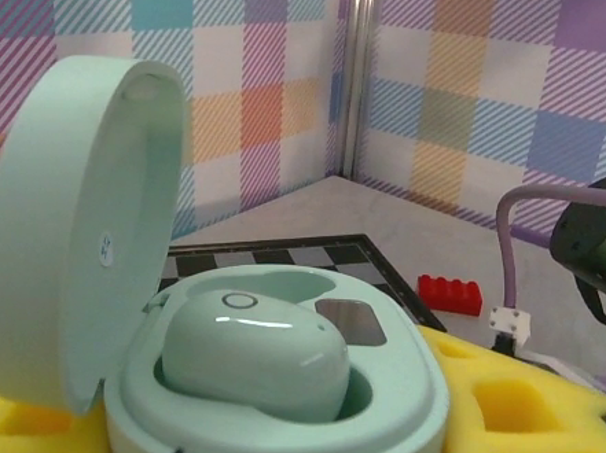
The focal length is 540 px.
<question>If I'm facing the camera, should I look to my right or left of the matching seated earbud at (x=263, y=353) to find the lid?</question>
<answer>right</answer>
<question>With pixel columns counted from the left edge, is the charging case at (x=50, y=275)'s column minus the centre column negative or positive?</question>
<answer>negative</answer>
<question>If the image's left-right axis were kept as is, which side of the lid would the matching seated earbud at (x=263, y=353) be on: left or right?</question>
<answer>right</answer>
<question>If the photo is cropped starting at the upper edge, would the matching seated earbud at (x=263, y=353) be removed before the lid?</question>
<answer>no</answer>
